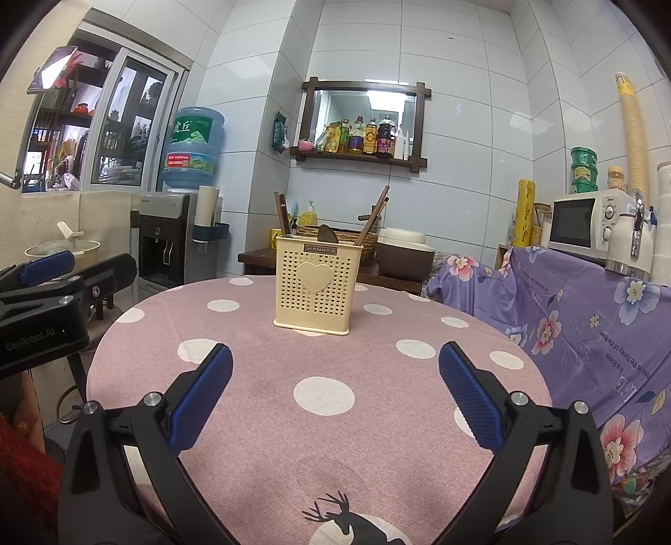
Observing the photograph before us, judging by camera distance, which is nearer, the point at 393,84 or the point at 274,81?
the point at 274,81

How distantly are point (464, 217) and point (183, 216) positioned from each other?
4.598 ft

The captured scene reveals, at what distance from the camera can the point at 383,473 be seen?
162 mm

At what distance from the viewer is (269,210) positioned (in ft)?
4.342

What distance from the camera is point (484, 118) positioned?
115.4 centimetres

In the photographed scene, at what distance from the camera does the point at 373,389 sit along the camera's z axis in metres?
0.290

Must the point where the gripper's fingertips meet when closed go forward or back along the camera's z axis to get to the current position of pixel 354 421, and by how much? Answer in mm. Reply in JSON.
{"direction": "forward", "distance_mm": 100}

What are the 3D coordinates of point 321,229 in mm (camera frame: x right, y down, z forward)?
(-26, -75, 460)

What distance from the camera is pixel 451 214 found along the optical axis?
4.312 feet

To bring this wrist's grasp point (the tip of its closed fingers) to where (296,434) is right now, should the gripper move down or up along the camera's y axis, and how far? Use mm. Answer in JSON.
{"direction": "down", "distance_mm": 115}

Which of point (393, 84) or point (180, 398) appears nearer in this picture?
point (180, 398)

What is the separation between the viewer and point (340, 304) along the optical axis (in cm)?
42.9

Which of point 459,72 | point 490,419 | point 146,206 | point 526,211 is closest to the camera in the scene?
point 490,419

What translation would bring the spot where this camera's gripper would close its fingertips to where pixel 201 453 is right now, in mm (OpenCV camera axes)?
(-112, 115, 23)

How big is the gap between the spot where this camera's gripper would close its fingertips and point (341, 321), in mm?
311

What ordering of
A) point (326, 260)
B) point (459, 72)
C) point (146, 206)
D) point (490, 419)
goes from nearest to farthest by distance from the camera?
point (490, 419) < point (326, 260) < point (146, 206) < point (459, 72)

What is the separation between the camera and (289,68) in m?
1.111

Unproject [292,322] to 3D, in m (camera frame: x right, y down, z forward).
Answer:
(-0.075, 0.089, 0.440)

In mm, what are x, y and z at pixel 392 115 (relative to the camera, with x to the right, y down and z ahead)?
(333, -910, 1287)

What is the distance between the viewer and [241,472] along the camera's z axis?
145 mm

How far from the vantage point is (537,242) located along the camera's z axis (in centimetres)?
98.3

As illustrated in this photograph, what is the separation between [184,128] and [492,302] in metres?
1.488

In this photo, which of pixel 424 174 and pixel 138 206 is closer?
pixel 138 206

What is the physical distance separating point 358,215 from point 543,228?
3.326ft

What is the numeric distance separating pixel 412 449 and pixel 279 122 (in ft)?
4.546

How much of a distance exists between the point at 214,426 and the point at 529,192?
4.787 feet

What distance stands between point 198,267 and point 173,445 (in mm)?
1166
